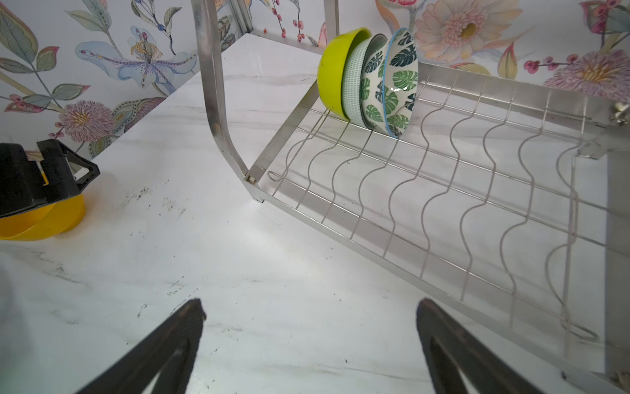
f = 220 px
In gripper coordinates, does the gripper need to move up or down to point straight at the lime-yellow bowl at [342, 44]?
up

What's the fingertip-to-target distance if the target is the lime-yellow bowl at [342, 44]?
around 0.286m

